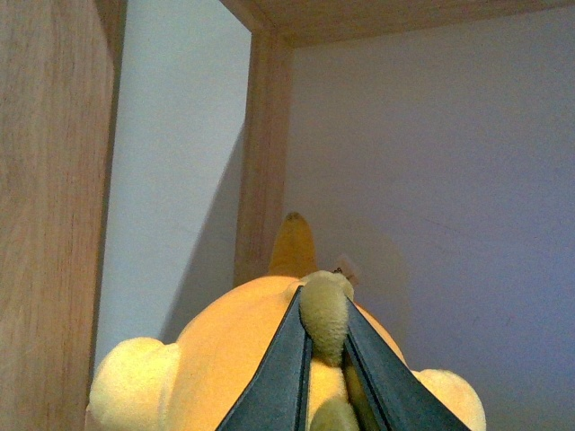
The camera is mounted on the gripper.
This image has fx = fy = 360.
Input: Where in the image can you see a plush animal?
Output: (225, 358)
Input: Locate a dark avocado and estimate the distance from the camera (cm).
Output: no dark avocado in this image
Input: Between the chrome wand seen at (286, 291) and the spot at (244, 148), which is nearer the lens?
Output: not visible
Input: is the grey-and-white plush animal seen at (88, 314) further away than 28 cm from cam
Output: not found
